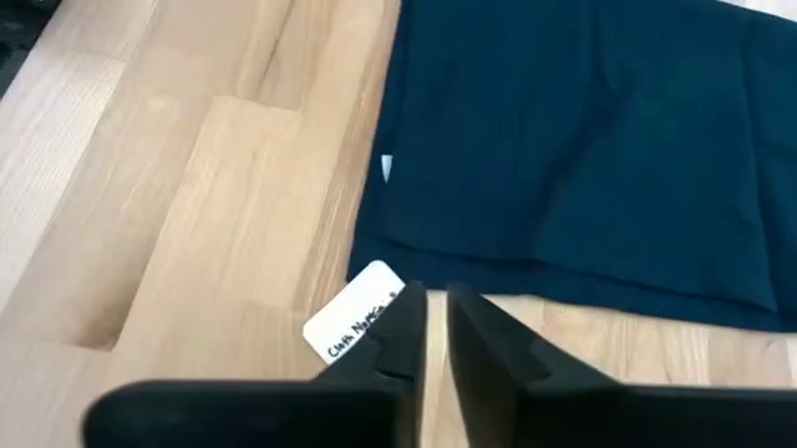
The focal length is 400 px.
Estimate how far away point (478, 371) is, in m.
0.076
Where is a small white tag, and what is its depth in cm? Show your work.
Location: (333, 330)
Edges: (314, 348), (392, 271)
Apparent size = √((392 − 314)² + (348 − 271)²) = 110 px
True size ≈ 4.9 cm
Distance = focal length × true size ÷ apparent size = 400 × 4.9 ÷ 110 = 17.8 cm
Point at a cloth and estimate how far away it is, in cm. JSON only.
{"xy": [588, 130], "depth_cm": 23.3}
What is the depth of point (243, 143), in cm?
20.1
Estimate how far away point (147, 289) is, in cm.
17.5
